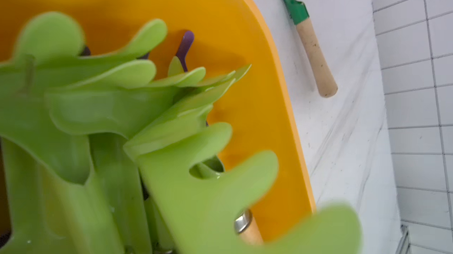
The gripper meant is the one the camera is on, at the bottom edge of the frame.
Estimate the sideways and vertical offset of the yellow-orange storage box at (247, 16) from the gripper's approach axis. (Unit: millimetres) Move 10 mm to the right and 76 mm up.
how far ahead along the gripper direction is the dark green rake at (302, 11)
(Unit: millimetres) Estimated 223 mm.
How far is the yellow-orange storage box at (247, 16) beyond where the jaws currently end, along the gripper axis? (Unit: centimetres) That'd be 6.7 cm.
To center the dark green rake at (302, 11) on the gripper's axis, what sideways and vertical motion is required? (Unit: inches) Aligning the claw with the dark green rake at (302, 11) in gripper coordinates takes 3.2 in to the right and 2.6 in up.
